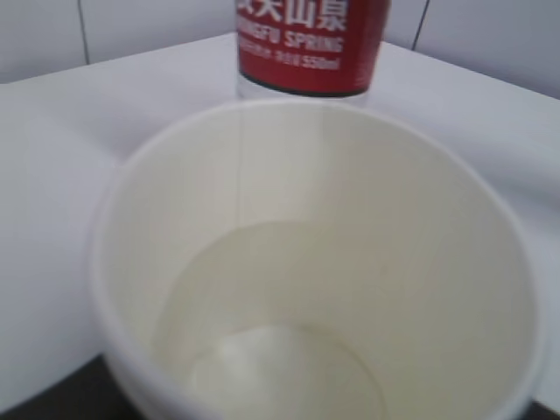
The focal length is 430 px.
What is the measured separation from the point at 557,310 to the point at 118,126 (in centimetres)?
30.0

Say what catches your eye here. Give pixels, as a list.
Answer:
- cup (316, 263)

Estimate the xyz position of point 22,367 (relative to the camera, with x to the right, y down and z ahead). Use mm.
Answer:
(-96, 64, 162)

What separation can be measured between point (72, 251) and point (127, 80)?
218mm

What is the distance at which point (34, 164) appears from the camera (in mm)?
264

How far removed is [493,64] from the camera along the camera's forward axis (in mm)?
574

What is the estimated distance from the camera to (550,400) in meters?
0.182

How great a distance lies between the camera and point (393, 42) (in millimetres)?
642

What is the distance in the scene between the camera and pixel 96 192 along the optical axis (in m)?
0.252

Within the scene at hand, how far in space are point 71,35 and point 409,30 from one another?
449mm

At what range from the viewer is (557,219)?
0.301 meters

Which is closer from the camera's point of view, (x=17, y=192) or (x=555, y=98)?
(x=17, y=192)

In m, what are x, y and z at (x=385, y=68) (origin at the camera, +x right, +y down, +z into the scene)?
(0.130, -0.157, 0.534)

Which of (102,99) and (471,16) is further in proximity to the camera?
(471,16)

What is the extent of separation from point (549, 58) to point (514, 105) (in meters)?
0.104

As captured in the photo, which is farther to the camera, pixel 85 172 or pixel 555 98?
pixel 555 98

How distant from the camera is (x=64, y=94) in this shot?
344mm

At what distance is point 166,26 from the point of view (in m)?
0.466
